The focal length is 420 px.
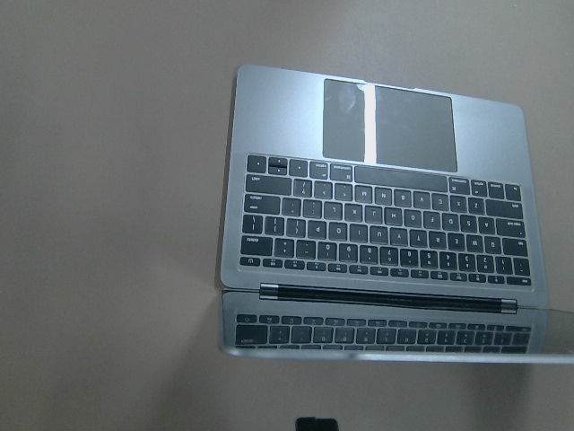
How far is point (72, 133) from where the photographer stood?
0.364m

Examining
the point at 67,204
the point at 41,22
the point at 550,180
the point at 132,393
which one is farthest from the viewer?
the point at 550,180

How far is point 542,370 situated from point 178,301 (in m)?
0.333

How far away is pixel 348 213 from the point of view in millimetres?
379

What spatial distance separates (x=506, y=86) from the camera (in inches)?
18.25

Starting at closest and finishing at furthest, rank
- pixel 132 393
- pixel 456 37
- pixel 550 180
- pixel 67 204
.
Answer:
pixel 132 393 → pixel 67 204 → pixel 550 180 → pixel 456 37

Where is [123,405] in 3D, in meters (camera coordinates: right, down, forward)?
(-0.124, 0.142, 0.315)

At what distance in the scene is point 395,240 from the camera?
1.246 feet

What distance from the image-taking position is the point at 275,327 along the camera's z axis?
210 millimetres

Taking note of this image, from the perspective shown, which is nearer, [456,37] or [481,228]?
[481,228]

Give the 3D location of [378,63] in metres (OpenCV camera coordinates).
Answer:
(0.096, -0.163, 0.441)

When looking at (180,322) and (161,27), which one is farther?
(161,27)

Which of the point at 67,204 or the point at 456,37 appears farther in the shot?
the point at 456,37

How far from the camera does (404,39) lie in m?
0.456

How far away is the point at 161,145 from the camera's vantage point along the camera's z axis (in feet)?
1.232

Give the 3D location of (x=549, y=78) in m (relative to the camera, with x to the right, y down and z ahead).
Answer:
(0.302, -0.161, 0.478)

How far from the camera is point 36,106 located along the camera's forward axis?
1.197 feet

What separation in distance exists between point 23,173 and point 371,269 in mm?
307

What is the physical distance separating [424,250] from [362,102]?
15.6 centimetres

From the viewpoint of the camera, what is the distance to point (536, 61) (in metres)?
0.482

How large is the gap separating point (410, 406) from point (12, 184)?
38.0 cm

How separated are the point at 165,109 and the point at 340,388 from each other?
0.951 feet

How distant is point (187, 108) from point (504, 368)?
374 mm
